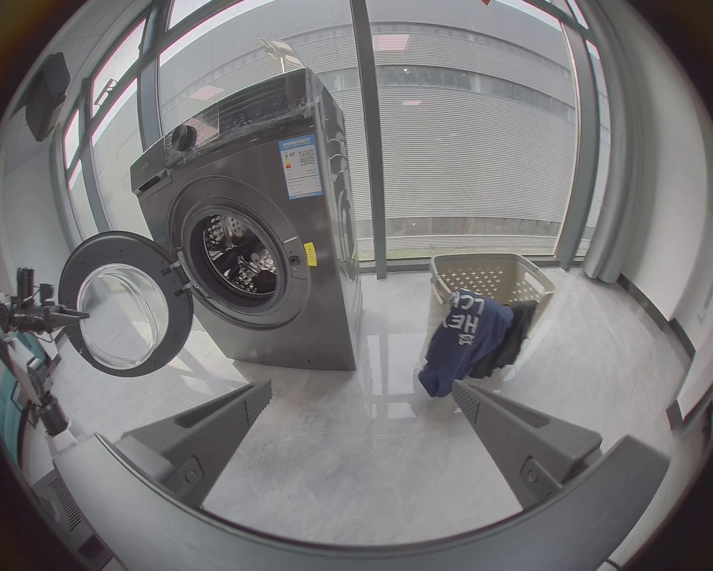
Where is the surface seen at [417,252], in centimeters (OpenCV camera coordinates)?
(40.9, -21.6, 126.1)

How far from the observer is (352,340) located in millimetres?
583

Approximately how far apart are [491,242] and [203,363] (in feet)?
6.153

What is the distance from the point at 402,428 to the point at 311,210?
25.25 inches

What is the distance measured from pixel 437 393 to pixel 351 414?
0.282m

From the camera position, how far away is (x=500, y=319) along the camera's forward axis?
0.403 meters

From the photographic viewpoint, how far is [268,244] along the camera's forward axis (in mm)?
409

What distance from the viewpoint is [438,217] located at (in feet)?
3.672

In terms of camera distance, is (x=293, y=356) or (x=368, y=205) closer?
(x=293, y=356)

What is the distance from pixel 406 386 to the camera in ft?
2.023

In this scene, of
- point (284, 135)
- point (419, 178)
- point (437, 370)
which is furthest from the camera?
point (419, 178)

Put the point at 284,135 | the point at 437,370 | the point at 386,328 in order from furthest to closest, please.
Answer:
the point at 386,328
the point at 437,370
the point at 284,135

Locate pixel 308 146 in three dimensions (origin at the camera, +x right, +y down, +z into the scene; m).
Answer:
(-0.084, -0.240, 0.286)

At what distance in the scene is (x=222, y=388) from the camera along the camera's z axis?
0.635 meters

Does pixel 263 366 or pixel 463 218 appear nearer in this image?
pixel 263 366

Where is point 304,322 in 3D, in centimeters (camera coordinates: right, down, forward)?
(-14.8, 10.7, 53.6)

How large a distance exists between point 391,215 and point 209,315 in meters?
1.063

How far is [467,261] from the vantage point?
2.071ft

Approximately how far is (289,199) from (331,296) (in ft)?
0.795

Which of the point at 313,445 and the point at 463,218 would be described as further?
the point at 463,218

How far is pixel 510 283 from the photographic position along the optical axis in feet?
2.083

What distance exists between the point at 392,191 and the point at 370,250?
1.299 feet

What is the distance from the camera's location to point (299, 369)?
2.326 ft
